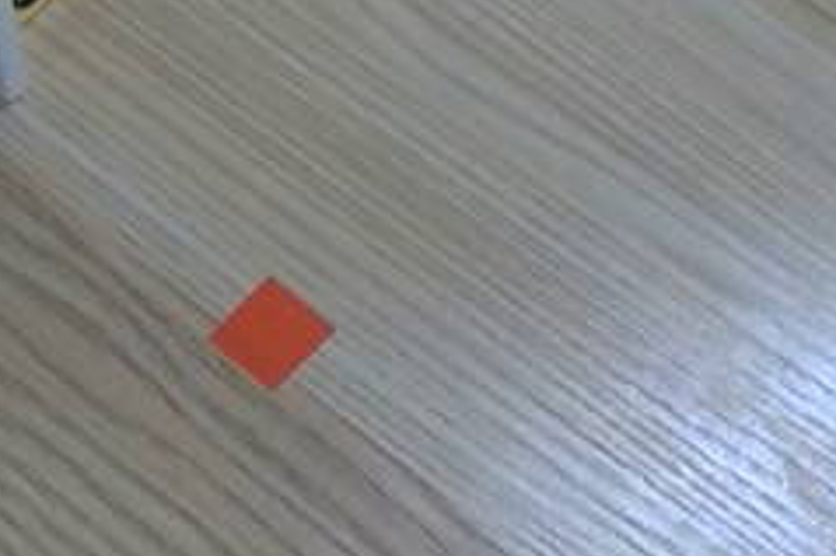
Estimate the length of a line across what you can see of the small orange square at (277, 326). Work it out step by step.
True size ≈ 2.0 cm
Edge pixels: (237, 367), (302, 302)
Size in the image = sqrt((302 - 237)^2 + (367 - 302)^2) = 92 px
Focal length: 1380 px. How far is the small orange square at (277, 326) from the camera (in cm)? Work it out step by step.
Distance = focal length * true size / size in the image = 1380 * 2.0 / 92 = 30.0 cm
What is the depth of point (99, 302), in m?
0.296
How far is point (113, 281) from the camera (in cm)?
29.9
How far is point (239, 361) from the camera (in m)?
0.295
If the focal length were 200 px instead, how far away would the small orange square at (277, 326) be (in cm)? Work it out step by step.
Distance = focal length * true size / size in the image = 200 * 2.0 / 92 = 4.3 cm
